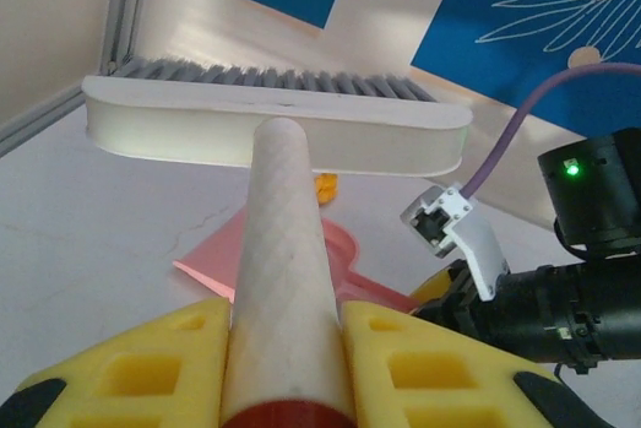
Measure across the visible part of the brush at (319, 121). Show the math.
Physical span ≈ 14.4 cm
Opposite edges: (86, 104), (466, 132)
Span in pixels = √((466 - 86)² + (132 - 104)²) = 381 px
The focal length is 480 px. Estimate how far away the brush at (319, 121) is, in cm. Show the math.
Depth = focal length · physical span / span in pixels = 480 · 14.4 / 381 = 18.1 cm
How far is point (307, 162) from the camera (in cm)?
14.6
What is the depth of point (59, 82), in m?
0.611
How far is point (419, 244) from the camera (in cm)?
53.2
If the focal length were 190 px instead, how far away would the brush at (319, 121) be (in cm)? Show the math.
Depth = focal length · physical span / span in pixels = 190 · 14.4 / 381 = 7.2 cm
